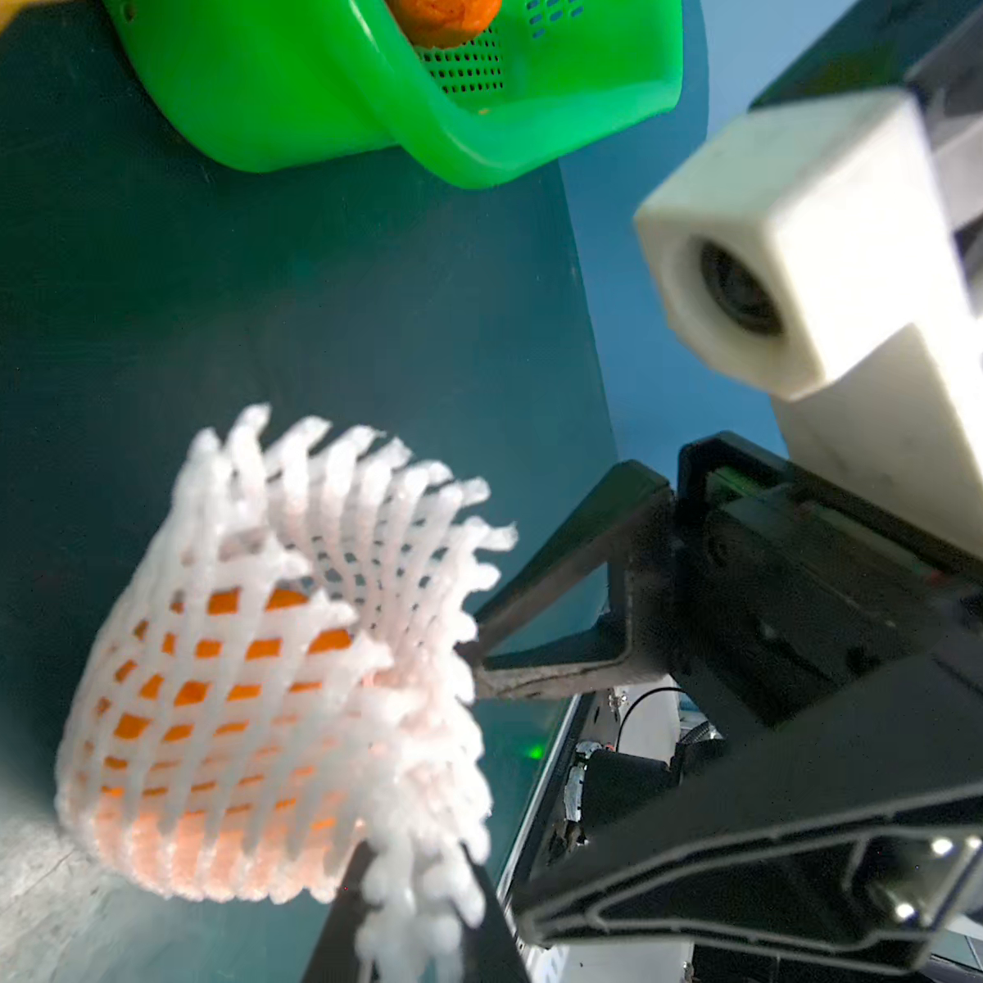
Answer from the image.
The side of the gripper that the perforated green plastic basket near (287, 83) is on is the left.
Only counting the approach direction, the perforated green plastic basket is forward of the fingertip plane by 10.3 cm.
